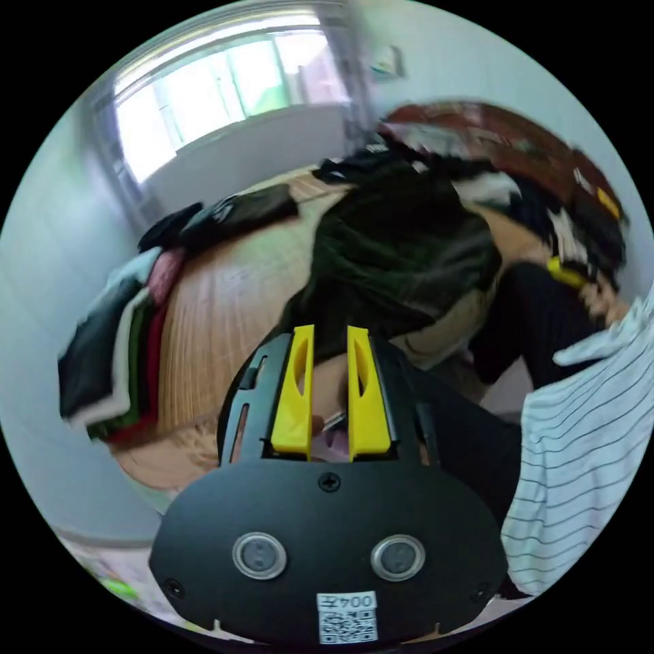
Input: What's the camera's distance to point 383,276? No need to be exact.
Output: approximately 44 centimetres
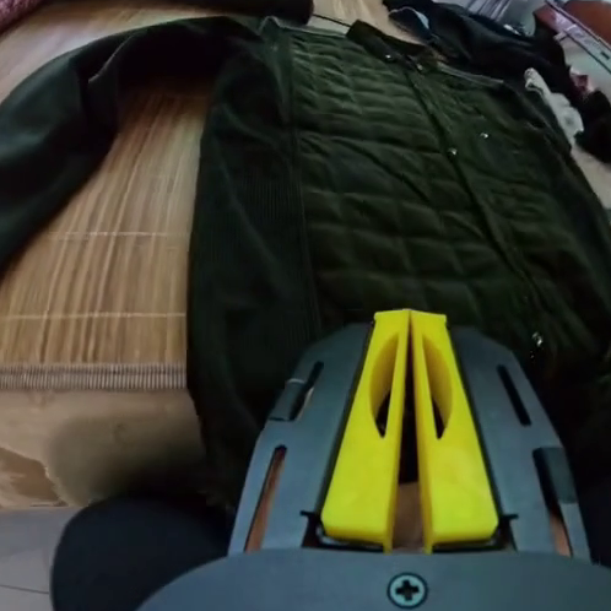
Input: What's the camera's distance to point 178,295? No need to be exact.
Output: approximately 27 centimetres
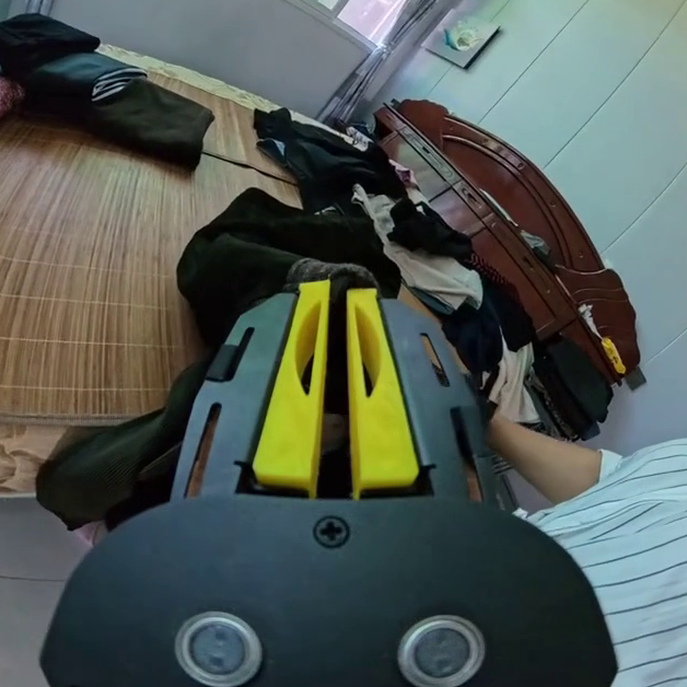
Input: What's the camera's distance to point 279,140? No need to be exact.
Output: approximately 109 centimetres
